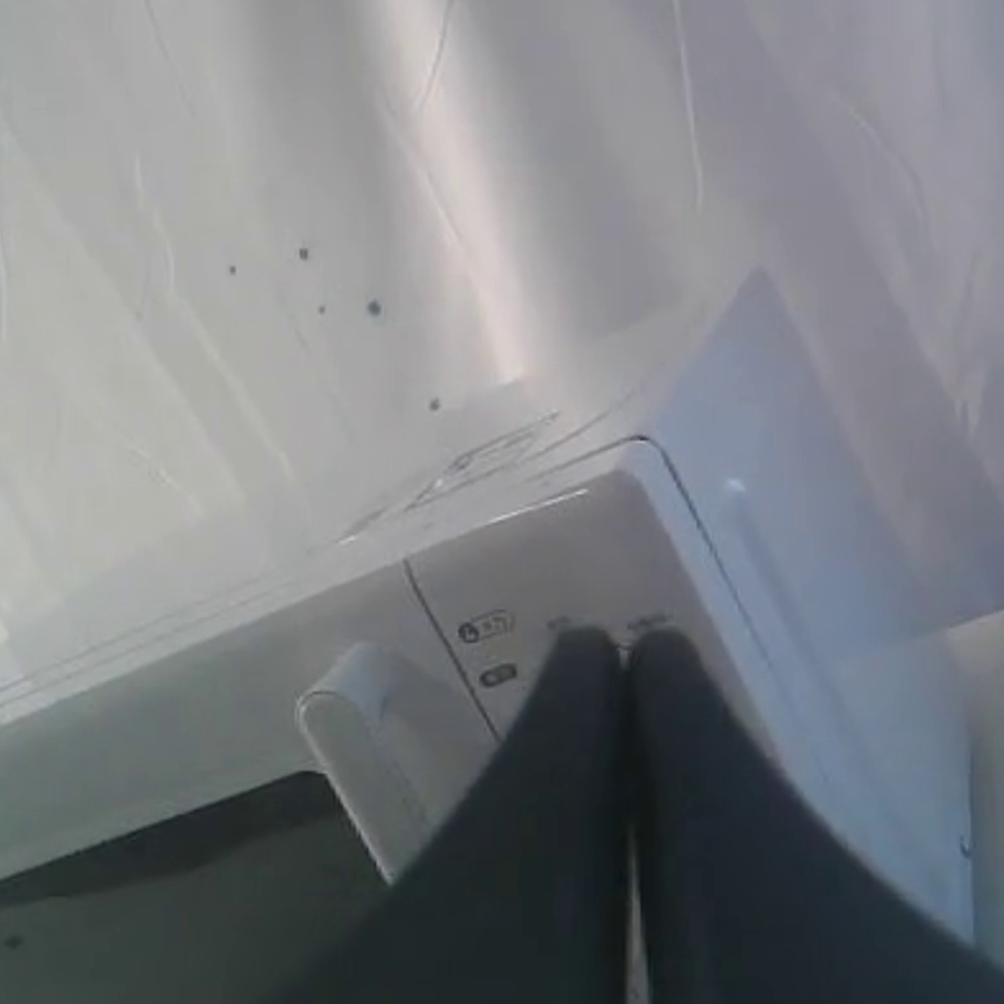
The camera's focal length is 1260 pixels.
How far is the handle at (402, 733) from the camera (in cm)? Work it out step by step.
Actual span ≈ 4.6 cm
Edges: (339, 798), (449, 687)
Span in pixels = √((449 - 339)² + (798 - 687)²) = 156 px
Depth = focal length × actual span / span in pixels = 1260 × 4.6 / 156 = 37.2 cm
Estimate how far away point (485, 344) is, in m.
0.85
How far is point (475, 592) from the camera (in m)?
0.39
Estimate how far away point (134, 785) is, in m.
0.44
